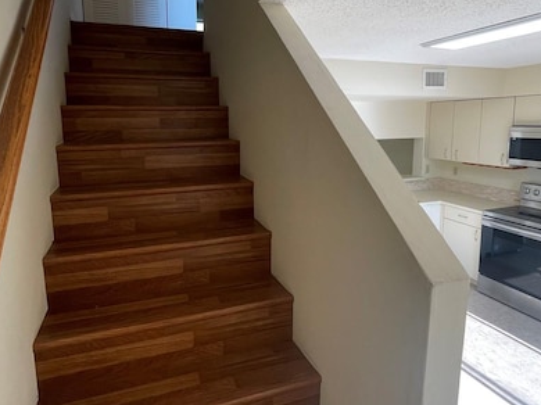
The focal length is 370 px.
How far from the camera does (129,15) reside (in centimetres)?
335

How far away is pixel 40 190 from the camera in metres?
1.43

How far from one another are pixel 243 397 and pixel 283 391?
0.15 m

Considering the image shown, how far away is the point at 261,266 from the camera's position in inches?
69.2

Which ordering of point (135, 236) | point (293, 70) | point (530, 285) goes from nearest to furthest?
point (293, 70)
point (135, 236)
point (530, 285)

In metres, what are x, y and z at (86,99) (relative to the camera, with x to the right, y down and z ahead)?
(-1.09, -0.62, 2.13)

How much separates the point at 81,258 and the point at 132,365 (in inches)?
17.6

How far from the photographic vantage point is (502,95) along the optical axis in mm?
3913

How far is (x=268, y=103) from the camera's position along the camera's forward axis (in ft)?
5.46

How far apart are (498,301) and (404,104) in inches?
94.1

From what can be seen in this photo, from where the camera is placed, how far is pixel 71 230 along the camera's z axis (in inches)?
64.3

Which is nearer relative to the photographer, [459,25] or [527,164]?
[459,25]

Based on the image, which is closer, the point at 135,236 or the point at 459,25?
the point at 135,236

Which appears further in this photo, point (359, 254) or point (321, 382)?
point (321, 382)

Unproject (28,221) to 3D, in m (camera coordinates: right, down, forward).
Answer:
(-0.81, 0.06, 1.24)

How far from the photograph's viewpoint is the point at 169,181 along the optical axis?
194 centimetres

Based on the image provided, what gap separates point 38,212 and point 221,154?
37.9 inches

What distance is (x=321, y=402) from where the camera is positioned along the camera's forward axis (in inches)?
57.3

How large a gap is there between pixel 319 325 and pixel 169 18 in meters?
3.34

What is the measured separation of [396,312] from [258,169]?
1.02 metres

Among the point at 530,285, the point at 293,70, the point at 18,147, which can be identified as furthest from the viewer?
the point at 530,285

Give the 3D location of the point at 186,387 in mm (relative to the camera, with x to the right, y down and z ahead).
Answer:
(-304, 659, 1398)

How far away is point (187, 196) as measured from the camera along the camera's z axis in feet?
5.89
